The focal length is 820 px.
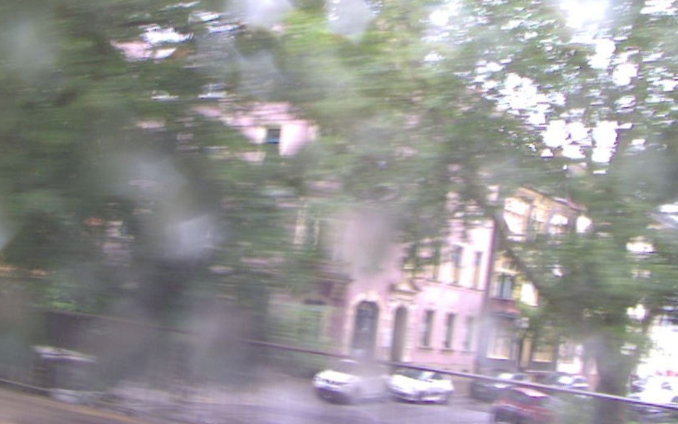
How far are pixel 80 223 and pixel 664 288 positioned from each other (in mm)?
9677

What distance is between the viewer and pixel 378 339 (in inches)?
1570

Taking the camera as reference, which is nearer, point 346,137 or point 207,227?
point 207,227

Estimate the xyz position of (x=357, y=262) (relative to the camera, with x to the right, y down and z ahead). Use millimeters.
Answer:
(836, 2304, 38383)

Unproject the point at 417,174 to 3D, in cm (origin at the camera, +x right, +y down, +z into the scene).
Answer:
(212, -94, 2259)

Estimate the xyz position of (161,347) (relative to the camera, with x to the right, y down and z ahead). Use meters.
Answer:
(-2.04, 1.50, 9.21)

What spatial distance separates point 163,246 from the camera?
9.53m

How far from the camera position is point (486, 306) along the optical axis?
48997 mm

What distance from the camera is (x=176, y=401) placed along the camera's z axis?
9.88m

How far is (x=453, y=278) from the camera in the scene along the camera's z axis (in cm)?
4680

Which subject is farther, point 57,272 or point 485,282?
point 485,282

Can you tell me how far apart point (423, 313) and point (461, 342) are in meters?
4.63

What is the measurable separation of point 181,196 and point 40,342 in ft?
9.13

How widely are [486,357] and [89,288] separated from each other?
42446 mm

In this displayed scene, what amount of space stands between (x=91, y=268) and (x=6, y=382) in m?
1.79

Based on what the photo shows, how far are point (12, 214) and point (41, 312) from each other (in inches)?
46.9

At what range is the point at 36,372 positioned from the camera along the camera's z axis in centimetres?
991

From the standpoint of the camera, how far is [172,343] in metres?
9.01

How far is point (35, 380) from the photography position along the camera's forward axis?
10368 millimetres

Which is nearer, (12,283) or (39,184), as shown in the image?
(39,184)

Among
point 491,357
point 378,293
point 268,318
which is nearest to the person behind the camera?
point 268,318

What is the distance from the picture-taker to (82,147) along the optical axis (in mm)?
8742

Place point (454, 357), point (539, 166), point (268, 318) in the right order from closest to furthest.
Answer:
point (268, 318)
point (539, 166)
point (454, 357)
